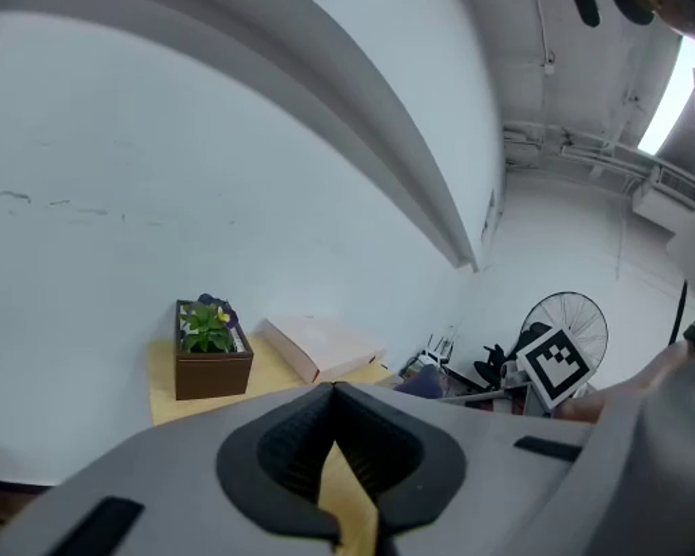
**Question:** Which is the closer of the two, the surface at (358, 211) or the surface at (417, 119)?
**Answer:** The surface at (417, 119)

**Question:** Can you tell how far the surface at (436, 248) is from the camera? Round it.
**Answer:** 136cm

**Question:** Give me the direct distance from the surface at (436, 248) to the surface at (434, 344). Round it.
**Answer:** 130cm

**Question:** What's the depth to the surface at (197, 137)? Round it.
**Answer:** 29cm

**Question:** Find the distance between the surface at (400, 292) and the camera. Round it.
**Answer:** 115cm

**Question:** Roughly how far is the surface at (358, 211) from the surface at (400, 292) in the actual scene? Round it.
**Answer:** 61cm

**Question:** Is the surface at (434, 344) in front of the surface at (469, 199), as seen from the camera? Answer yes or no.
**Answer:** No

